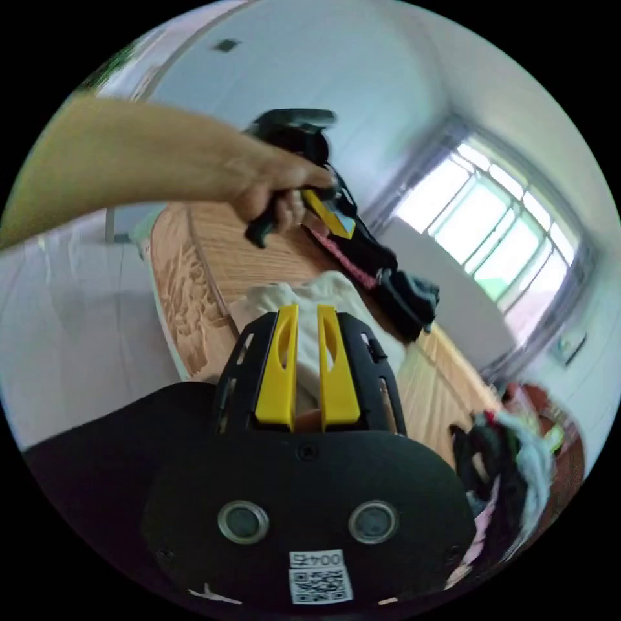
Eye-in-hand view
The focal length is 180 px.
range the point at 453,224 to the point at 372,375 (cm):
228.9
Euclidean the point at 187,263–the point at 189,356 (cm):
19.9
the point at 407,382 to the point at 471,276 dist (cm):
171.3
